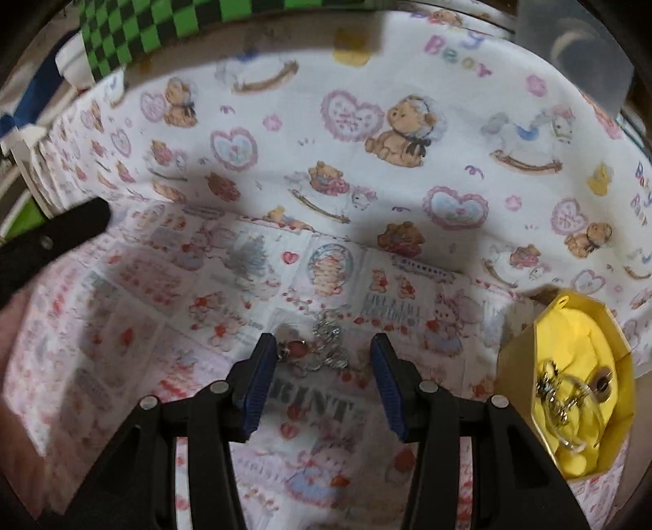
Estimate how far pixel [406, 76] lies from the yellow box at pixel [526, 367] in the physical scene. (in cm)
14.2 centimetres
How far into the scene is pixel [312, 189], counting from the camera? (in cm)
14.1 centimetres
Check whether the distance from the camera to pixel [316, 202] is below 20 centimetres. Write 1 for yes and 0 for no.
1
Find the depth of the yellow box at pixel [526, 367]. (in cm)
8.6 centimetres
What's the camera depth reading for pixel [248, 393]? (in cm)
7.4 centimetres
depth from camera for pixel [243, 189]
(in cm)
15.8 centimetres
how far away is pixel [406, 76] from the camera in this shot
(in cm)
7.3 centimetres
